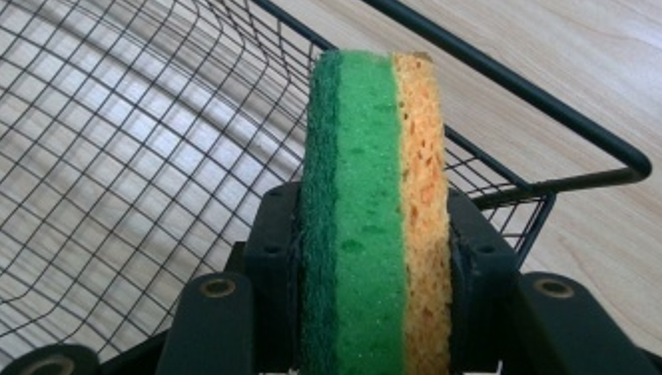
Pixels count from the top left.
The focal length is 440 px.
which is nearer, pixel (399,20) or pixel (457,16)
Answer:
pixel (399,20)
which is nearer, the sponge at (377,228) or pixel (300,156)
Answer:
sponge at (377,228)
which is nearer, pixel (457,2) or pixel (381,224)
Answer:
pixel (381,224)
which is nearer, pixel (465,356) or pixel (4,242)
Answer:
pixel (465,356)
Quick check: how far is pixel (465,356) from the sponge at (377,228), in mm? Digits only.
Answer:
29
